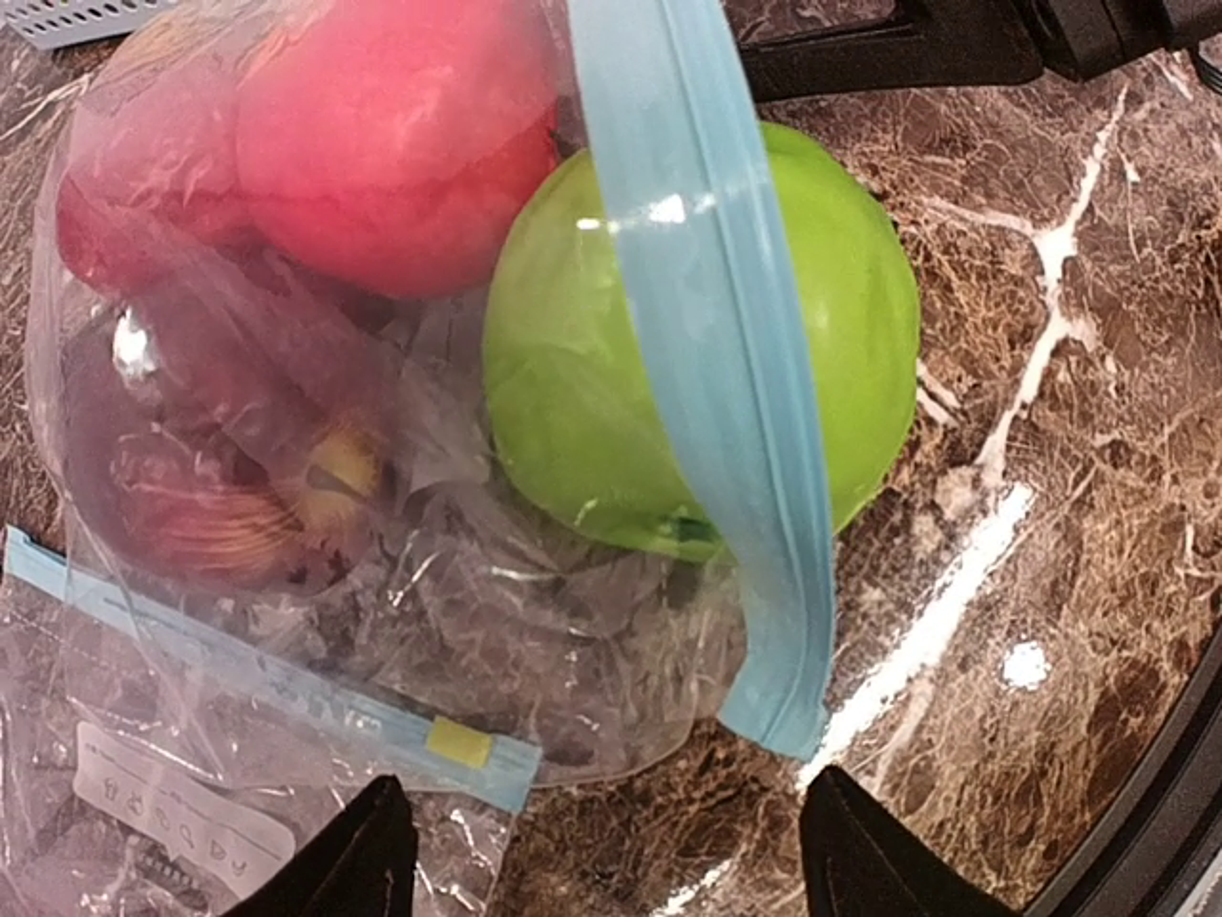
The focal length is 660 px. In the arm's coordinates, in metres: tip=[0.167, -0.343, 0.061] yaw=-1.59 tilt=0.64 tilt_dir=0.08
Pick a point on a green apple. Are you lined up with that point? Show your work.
Green apple: at (583, 447)
Going straight down, the gripper lands at: (625, 743)
Offset right in the image ≈ -0.002 m
Offset up in the image ≈ 0.054 m
Image right, in the arm's axes = (cos(yaw), sin(yaw)) = (cos(-1.59), sin(-1.59)) = (-0.019, -1.000)
Image up, in the arm's axes = (-sin(yaw), cos(yaw)) = (1.000, -0.019)
Move = offset right * image right + offset up * image up = -0.002 * (-0.019, -1.000) + 0.054 * (1.000, -0.019) = (0.054, 0.001) m
Target = tip + move = (0.167, -0.343) + (0.054, 0.001) = (0.221, -0.342) m
Length of the move = sqrt(0.054^2 + 0.001^2) = 0.054 m
Lined up (within 0.02 m)? 0.054 >= 0.02, so no
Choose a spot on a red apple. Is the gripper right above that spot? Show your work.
Red apple: at (396, 148)
Going straight down, the gripper lands at: (625, 743)
Offset right in the image ≈ -0.033 m
Offset up in the image ≈ 0.107 m
Image right, in the arm's axes = (cos(yaw), sin(yaw)) = (cos(-1.59), sin(-1.59)) = (-0.019, -1.000)
Image up, in the arm's axes = (-sin(yaw), cos(yaw)) = (1.000, -0.019)
Move = offset right * image right + offset up * image up = -0.033 * (-0.019, -1.000) + 0.107 * (1.000, -0.019) = (0.108, 0.031) m
Target = tip + move = (0.167, -0.343) + (0.108, 0.031) = (0.275, -0.312) m
Length of the move = sqrt(0.108^2 + 0.031^2) = 0.112 m
Lined up (within 0.02 m)? 0.112 >= 0.02, so no
